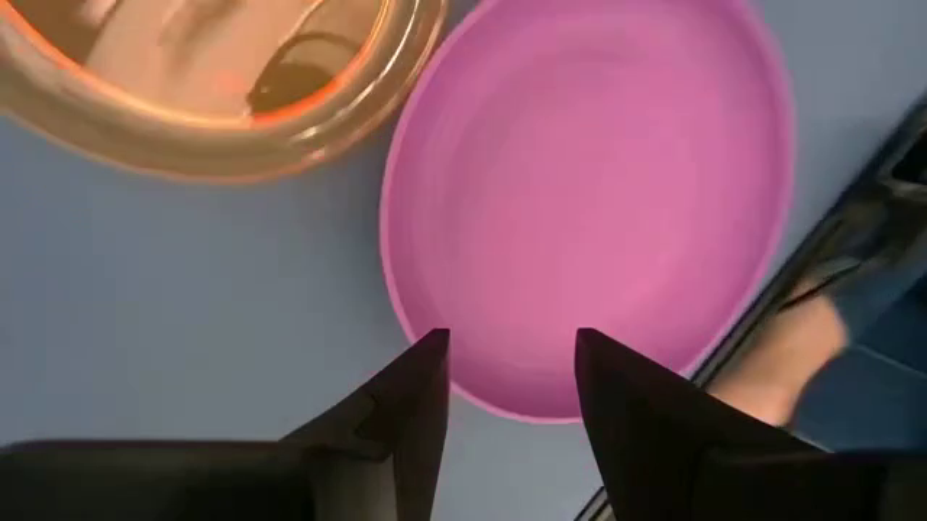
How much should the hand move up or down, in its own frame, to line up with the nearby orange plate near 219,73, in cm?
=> 6.2 up
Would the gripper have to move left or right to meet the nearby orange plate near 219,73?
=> left
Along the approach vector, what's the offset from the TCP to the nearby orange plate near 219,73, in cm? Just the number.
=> 6.2
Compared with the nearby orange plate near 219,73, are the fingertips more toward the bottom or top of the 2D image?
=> bottom
